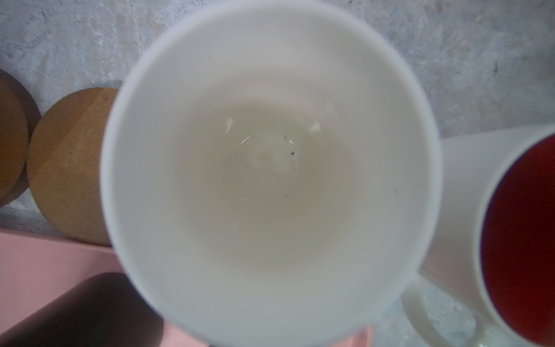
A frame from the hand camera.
<question>depth from camera for the spot at column 106, row 314
Roughly is fine.</question>
<answer>It's roughly 12 cm from the lens.</answer>
<question>Estimate depth: the spot at column 440, row 311. Roughly is fine.</question>
<answer>Approximately 16 cm.</answer>
<question>The spot at column 55, row 93 and the spot at column 469, row 147: which one is nearer to the camera?</question>
<answer>The spot at column 469, row 147 is nearer.</answer>
<question>Checking: how far is the spot at column 66, row 124 from my camera right now? Roughly is fine.</question>
<answer>Looks like 14 cm.</answer>
<question>In the actual world, the spot at column 66, row 124 is how far from the spot at column 55, row 93? Roughly is fine.</question>
<answer>About 3 cm, straight-line.</answer>
<question>How much distance separates the camera from the spot at column 460, row 248? Roughly is fine.</question>
<answer>The spot at column 460, row 248 sits about 7 cm away.</answer>
<question>What's the distance to the spot at column 53, row 283 from the camera position? Roughly is fine.</question>
<answer>Looks like 15 cm.</answer>
<question>Quick check: how far is the spot at column 469, row 147 from the spot at column 53, row 283? Roughly is fine.</question>
<answer>28 cm or so.</answer>
